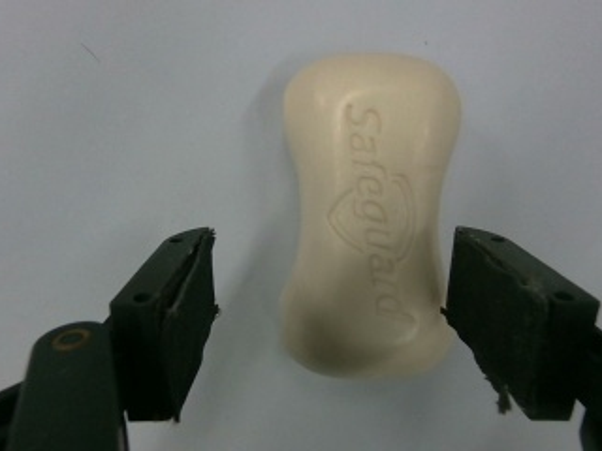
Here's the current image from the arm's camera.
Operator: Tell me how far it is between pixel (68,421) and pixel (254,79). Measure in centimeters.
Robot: 11.5 cm
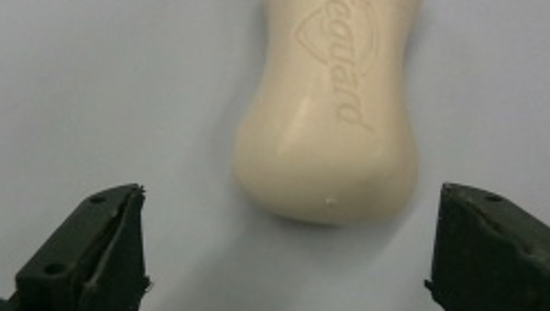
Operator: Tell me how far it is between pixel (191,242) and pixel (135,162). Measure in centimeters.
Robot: 3.1 cm
